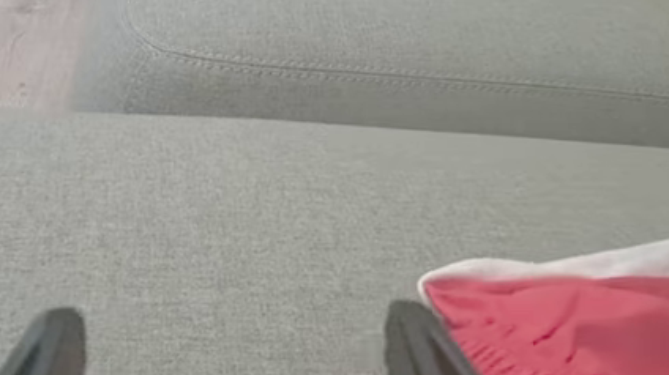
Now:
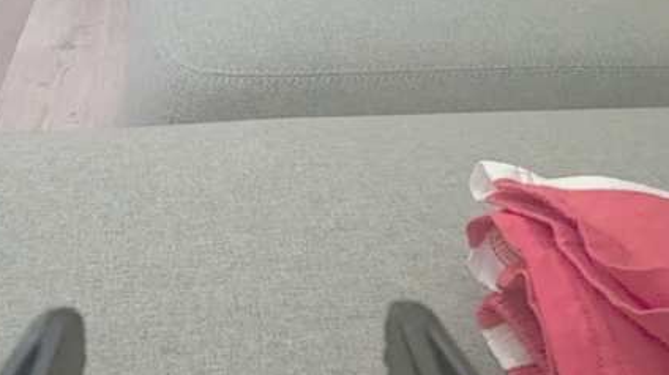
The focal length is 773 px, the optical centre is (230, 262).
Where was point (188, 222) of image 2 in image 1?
[129, 264]
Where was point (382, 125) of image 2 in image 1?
[397, 142]
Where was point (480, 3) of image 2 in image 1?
[503, 5]
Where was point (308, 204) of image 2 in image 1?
[303, 249]
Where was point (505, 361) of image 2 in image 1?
out of view
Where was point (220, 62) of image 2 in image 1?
[192, 41]
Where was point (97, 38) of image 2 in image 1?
[58, 5]
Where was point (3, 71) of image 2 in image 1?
out of view
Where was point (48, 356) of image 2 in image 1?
on the gripper
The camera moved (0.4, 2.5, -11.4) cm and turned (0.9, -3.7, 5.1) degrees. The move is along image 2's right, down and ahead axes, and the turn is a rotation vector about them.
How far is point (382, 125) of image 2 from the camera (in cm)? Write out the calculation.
Match in image 1: (397, 142)
Lens distortion: small
Corrected for the turn = (397, 142) rotated by (-0.9, 3.7, -5.1) degrees = (438, 136)
Shift in x = 438 - 382 = 56 px
Pixels from centre = 438 - 230 = 208 px
Depth = (focal length × move right - pixels from centre × move ahead) / shift = (773 × 0.4 - 208 × (-11.4)) / 56 = (309.2 - (-2371.2)) / 56 = 2680.4 / 56 = 47.9 cm
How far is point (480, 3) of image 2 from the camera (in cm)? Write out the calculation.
Match in image 1: (503, 5)
Lens distortion: small
Corrected for the turn = (503, 5) rotated by (-0.9, 3.7, -5.1) degrees = (535, -14)
Shift in x = 535 - 480 = 55 px
Pixels from centre = 535 - 230 = 305 px
Depth = (focal length × move right - pixels from centre × move ahead) / shift = (773 × 0.4 - 305 × (-11.4)) / 55 = (309.2 - (-3477)) / 55 = 3786.2 / 55 = 68.8 cm
